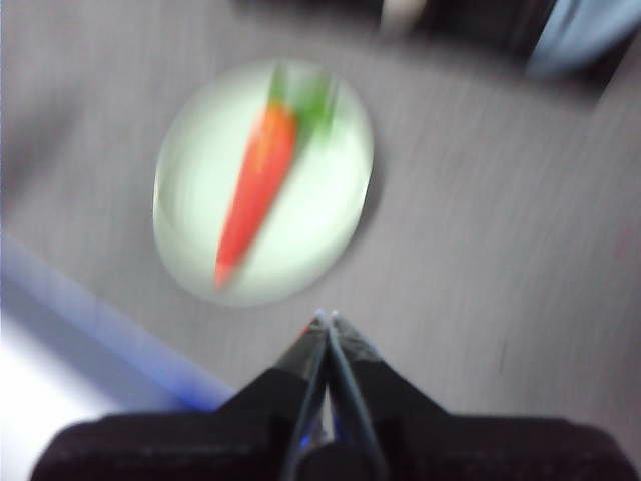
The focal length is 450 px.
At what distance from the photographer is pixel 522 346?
345 millimetres

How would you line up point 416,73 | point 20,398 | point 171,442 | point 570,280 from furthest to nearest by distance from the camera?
point 416,73, point 20,398, point 570,280, point 171,442

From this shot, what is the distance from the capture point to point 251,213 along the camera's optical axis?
1.340 ft

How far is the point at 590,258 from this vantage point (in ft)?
1.198

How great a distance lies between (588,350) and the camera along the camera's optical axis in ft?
1.105

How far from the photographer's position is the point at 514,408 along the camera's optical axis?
328mm

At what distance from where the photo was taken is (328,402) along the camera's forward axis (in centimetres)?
15.4

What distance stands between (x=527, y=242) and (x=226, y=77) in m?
0.361

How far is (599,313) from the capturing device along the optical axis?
346 mm

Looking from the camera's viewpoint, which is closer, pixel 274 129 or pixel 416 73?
pixel 274 129

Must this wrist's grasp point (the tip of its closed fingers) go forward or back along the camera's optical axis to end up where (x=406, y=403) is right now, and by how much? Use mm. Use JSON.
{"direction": "back", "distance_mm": 51}

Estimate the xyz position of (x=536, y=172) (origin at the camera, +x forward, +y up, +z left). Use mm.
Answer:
(404, 59, -185)

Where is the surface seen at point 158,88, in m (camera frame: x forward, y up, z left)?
(0.522, 0.173, 0.195)

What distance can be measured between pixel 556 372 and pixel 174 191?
1.228ft

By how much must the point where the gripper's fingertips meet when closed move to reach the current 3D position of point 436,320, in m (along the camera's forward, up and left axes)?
(0.230, -0.039, -0.087)

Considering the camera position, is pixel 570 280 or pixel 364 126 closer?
pixel 570 280

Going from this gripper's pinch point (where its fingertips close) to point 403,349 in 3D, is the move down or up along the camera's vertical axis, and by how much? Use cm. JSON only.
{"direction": "down", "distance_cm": 6.2}

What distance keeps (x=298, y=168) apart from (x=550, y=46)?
24.3cm

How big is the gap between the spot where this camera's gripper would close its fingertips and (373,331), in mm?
243

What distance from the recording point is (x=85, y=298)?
0.420 meters

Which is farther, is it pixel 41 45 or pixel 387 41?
pixel 41 45

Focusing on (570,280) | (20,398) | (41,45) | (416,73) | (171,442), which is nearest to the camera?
(171,442)

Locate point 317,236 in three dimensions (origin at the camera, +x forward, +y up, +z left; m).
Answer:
(0.406, 0.002, 0.009)

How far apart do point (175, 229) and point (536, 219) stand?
12.91 inches

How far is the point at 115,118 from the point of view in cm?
51.2

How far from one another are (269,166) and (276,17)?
0.229 m
